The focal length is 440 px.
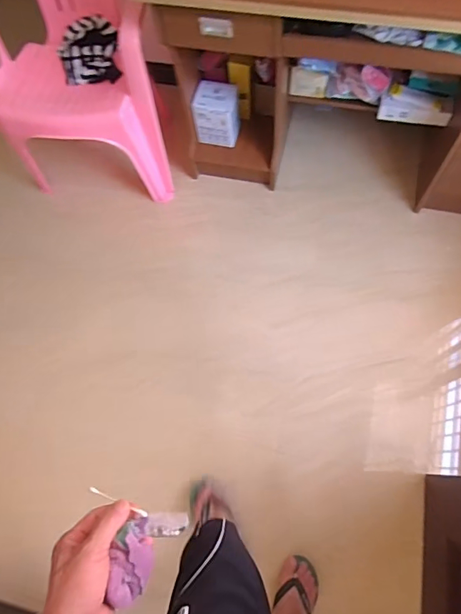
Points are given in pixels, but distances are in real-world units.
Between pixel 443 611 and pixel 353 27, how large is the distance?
4.465 feet

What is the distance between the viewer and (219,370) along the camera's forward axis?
6.114 ft

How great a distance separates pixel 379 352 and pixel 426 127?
86.2 centimetres

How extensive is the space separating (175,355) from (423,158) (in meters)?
1.216

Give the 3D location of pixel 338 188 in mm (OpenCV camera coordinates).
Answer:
(397, -439, 1628)

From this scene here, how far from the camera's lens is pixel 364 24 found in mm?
1030

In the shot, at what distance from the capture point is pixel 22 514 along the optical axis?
1.536 m

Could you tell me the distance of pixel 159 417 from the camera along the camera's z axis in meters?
1.815

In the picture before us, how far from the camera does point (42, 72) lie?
137.4cm

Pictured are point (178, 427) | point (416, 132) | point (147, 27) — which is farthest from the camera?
point (178, 427)

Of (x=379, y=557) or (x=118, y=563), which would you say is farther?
(x=379, y=557)

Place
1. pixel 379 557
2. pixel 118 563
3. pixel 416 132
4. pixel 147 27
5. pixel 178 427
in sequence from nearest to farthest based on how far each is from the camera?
pixel 118 563
pixel 147 27
pixel 379 557
pixel 416 132
pixel 178 427

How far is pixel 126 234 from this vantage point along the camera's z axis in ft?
6.142

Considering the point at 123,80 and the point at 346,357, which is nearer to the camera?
the point at 123,80

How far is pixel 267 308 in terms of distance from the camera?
1855 mm

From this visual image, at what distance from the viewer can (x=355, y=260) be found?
5.666 ft

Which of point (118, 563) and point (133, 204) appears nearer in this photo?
point (118, 563)

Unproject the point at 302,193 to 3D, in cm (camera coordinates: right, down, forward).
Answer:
(27.0, -42.8, 166.7)

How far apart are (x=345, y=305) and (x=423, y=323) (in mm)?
299

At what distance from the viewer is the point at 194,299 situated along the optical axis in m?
1.944

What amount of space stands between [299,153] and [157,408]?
1.148m

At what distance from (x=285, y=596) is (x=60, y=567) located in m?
0.934

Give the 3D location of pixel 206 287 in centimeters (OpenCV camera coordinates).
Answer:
(-10.5, -8.6, 193.4)
